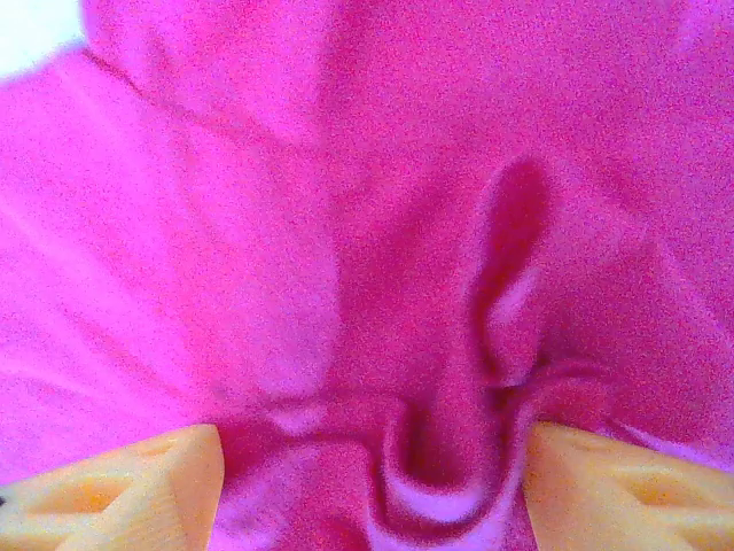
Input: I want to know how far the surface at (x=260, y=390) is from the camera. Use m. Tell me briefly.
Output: Roughly 0.113 meters from the viewpoint.
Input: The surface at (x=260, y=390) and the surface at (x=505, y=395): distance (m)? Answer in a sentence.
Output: That's roughly 0.059 meters.
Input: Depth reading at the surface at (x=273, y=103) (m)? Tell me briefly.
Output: About 0.101 meters from the camera.
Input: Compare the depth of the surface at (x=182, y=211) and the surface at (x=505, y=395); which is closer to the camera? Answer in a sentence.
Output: That would be the surface at (x=505, y=395).
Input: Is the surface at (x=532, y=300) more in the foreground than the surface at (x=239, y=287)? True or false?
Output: True
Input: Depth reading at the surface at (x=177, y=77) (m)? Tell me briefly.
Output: Estimated at 0.107 meters.
